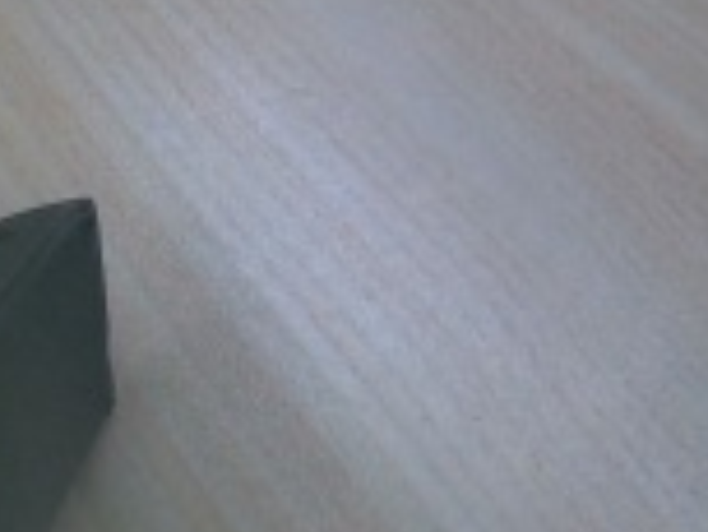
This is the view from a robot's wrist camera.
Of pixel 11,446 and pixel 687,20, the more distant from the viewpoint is pixel 687,20.
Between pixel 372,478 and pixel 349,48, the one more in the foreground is pixel 372,478.
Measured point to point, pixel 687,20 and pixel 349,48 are 4.3 centimetres apart.
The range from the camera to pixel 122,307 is 11.1 centimetres.
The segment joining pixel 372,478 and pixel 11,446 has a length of 3.8 centimetres.
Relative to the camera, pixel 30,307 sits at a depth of 7.8 centimetres.
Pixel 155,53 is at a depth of 12.5 centimetres.
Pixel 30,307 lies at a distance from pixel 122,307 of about 3.3 centimetres.
